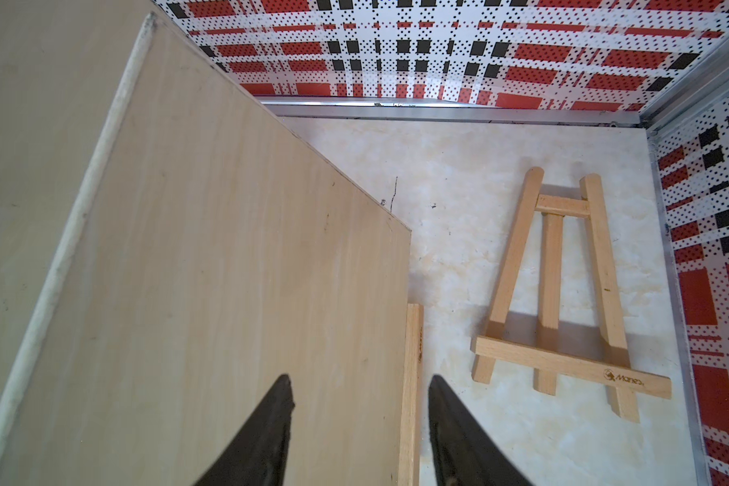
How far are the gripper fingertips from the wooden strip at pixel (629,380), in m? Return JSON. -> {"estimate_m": 0.359}
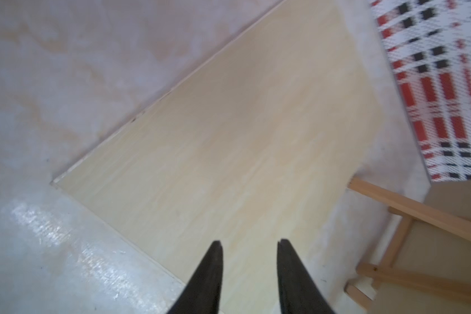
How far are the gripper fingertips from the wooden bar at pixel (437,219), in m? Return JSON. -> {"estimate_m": 0.321}
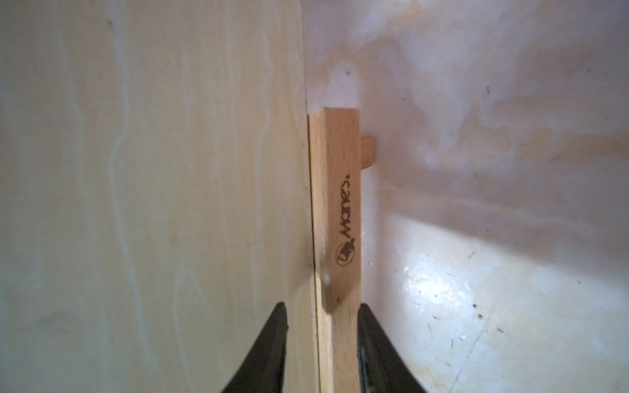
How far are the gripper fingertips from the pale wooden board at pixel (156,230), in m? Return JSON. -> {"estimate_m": 0.071}
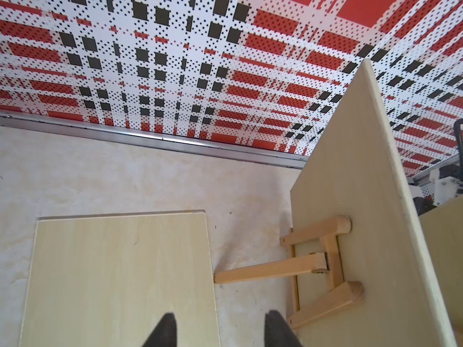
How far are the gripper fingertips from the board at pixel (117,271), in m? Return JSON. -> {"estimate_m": 0.354}
